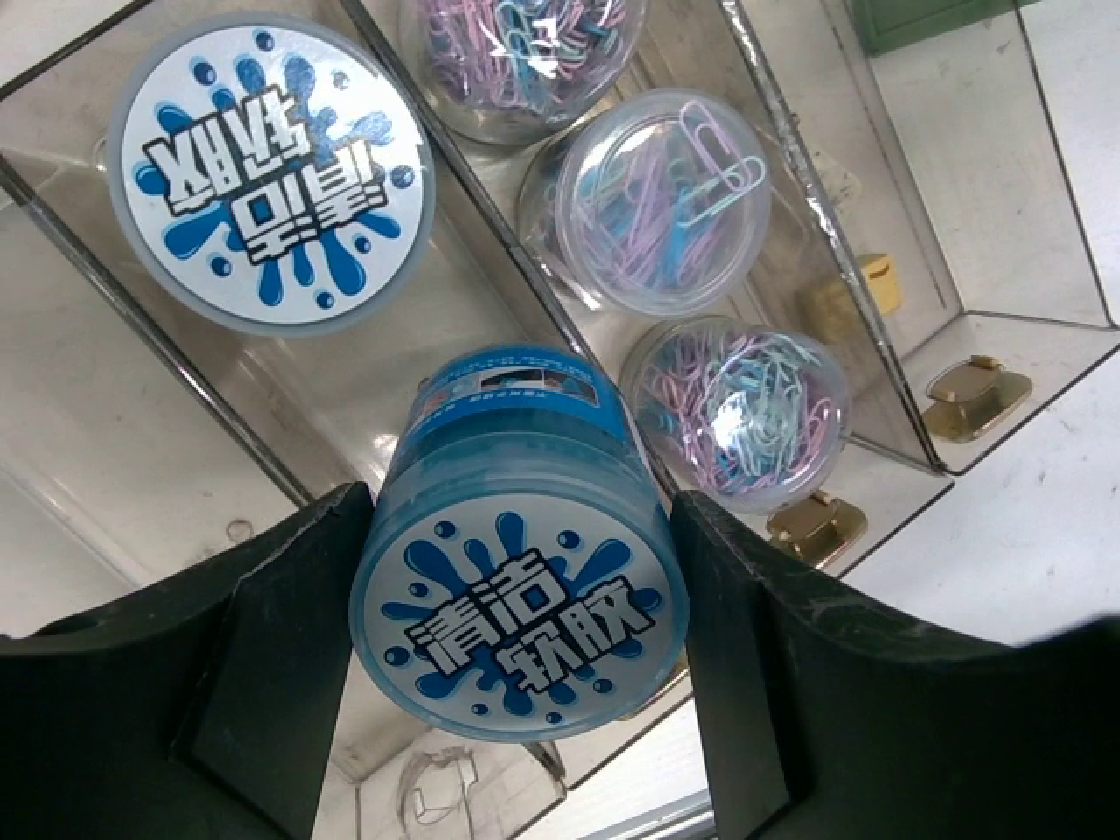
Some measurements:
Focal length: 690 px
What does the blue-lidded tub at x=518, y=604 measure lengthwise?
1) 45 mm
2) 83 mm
2
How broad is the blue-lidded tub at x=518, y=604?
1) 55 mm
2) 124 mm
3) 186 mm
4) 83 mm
1
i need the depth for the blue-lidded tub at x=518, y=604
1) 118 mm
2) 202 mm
1
